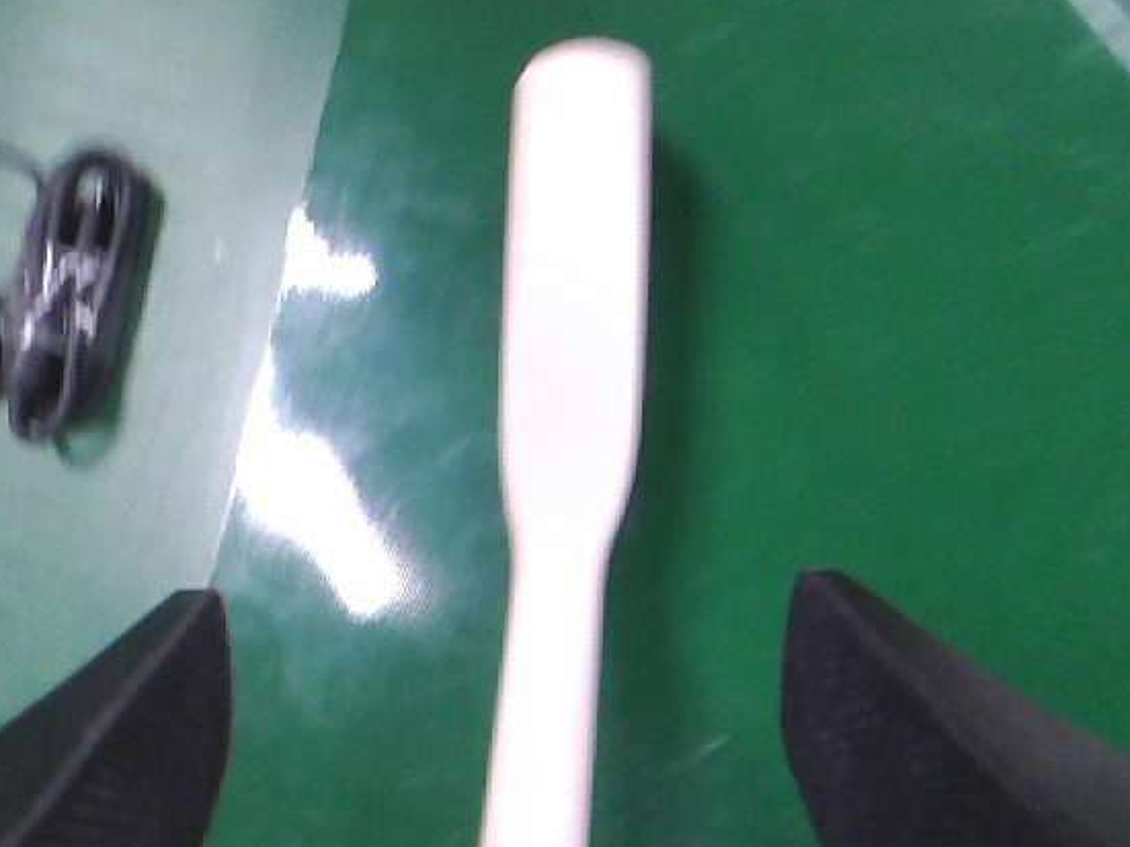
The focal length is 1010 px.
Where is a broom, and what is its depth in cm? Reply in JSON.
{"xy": [571, 310], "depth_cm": 27.7}
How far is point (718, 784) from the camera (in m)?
0.305
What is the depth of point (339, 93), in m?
0.359
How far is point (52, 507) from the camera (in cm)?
33.9
